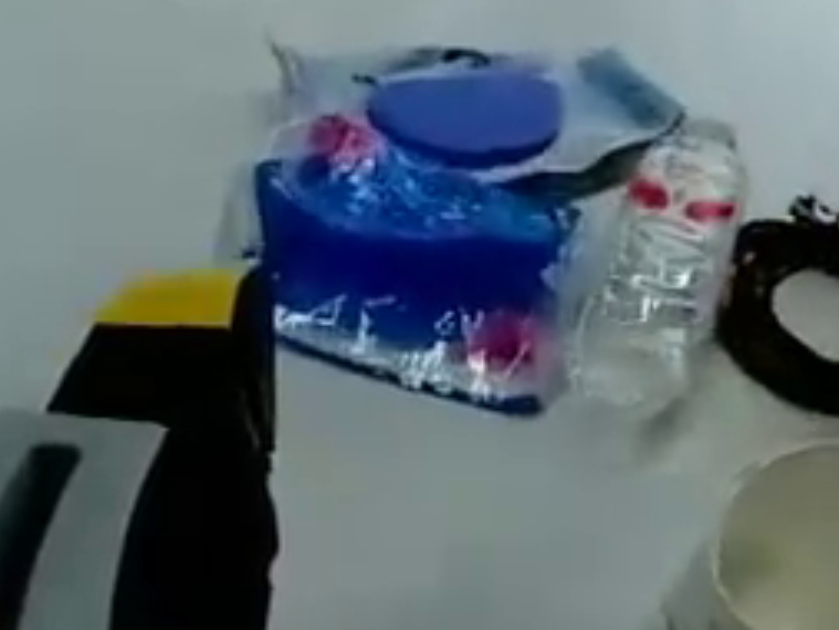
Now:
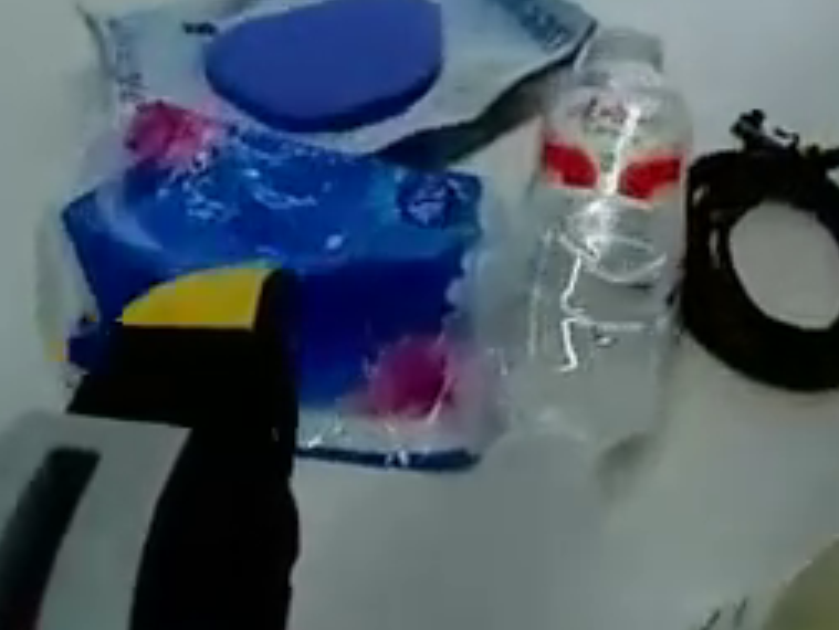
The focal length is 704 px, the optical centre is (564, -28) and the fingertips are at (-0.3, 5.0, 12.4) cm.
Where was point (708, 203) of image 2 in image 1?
[755, 265]
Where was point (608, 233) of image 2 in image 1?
[671, 246]
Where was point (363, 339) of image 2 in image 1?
[468, 303]
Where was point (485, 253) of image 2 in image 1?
[576, 248]
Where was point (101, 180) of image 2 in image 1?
[287, 156]
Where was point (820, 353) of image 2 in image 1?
out of view
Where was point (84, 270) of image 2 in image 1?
[260, 213]
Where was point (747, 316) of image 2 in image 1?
[784, 346]
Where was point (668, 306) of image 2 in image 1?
[712, 312]
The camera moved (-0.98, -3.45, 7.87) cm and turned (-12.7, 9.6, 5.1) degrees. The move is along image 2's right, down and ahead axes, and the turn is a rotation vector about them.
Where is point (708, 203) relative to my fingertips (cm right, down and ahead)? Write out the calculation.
Same point in image 1: (755, 265)
Lens distortion: too large to triangulate
Depth by eye ~ 26.8 cm
Right of the camera ~ 5.8 cm
Down from the camera ~ 9.3 cm
From the fingertips = (right, down, depth) - fingertips = (5.8, 9.3, 26.8) - (-0.3, 5.0, 12.4) = (6.1, 4.3, 14.4) cm
Between the fingers? no
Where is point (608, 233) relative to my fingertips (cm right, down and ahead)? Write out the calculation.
Same point in image 1: (671, 246)
Lens distortion: large, but it mostly cancels out here
Without the rotation = (671, 246) rotated by (12.7, -9.6, -5.1) degrees = (565, 71)
Parallax in y = 71 - 233 = -162 px
Pixels from centre = 71 - (-28) = 99 px
Depth = (focal length * move down - pixels from centre * move ahead) / parallax = (704 * (-3.45) - 99 * 7.87) / (-162) = (-2428.8 - 779.13) / (-162) = -3207.93 / (-162) = 19.8 cm
Right of the camera ~ 1.3 cm
Down from the camera ~ 7.7 cm
From the fingertips = (right, down, depth) - fingertips = (1.3, 7.7, 19.8) - (-0.3, 5.0, 12.4) = (1.6, 2.7, 7.4) cm
Between the fingers? no
